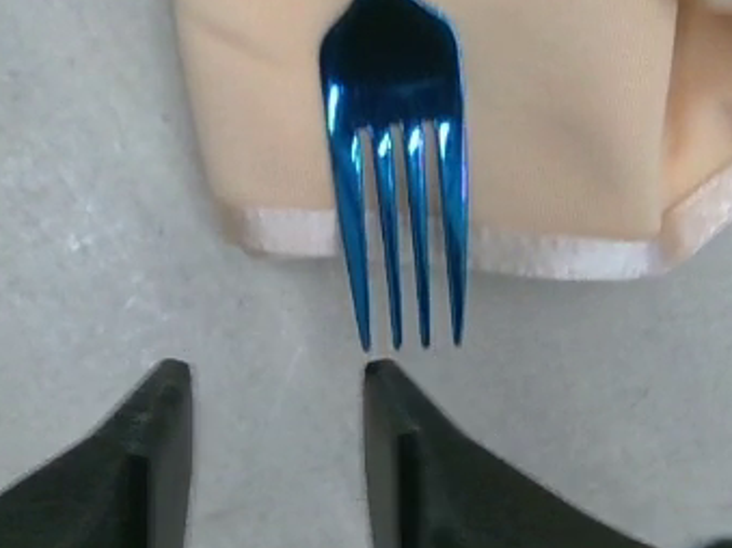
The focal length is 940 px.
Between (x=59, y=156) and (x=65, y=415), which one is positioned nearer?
(x=59, y=156)

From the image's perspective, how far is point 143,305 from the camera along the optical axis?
188 mm

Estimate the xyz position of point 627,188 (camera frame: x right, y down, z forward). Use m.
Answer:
(0.044, -0.014, 0.163)

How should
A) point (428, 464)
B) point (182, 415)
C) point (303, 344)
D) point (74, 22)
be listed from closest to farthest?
point (428, 464), point (182, 415), point (74, 22), point (303, 344)

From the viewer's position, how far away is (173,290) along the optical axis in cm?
18.8

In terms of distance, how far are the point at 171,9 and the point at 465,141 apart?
58mm

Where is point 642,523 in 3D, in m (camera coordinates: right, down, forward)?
(0.063, 0.057, 0.220)

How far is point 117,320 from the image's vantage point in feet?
0.620

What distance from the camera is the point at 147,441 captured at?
0.352ft

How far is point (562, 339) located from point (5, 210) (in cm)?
11.7

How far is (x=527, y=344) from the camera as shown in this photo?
0.200 metres

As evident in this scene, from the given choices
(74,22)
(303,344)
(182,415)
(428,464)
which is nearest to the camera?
(428,464)

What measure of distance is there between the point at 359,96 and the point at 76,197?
0.195ft

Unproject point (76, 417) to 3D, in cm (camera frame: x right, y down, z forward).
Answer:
(-6.2, 3.1, 19.6)

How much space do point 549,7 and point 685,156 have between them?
38mm

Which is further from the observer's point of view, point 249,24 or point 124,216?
point 124,216

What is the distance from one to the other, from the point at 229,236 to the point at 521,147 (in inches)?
2.26

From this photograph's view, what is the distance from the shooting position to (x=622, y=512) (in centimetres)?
21.9

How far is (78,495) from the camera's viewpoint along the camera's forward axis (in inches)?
3.48

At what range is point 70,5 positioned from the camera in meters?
0.166

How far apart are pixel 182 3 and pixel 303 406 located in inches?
3.42

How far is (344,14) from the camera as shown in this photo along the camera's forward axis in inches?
6.22

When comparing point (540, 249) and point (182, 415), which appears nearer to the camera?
point (182, 415)
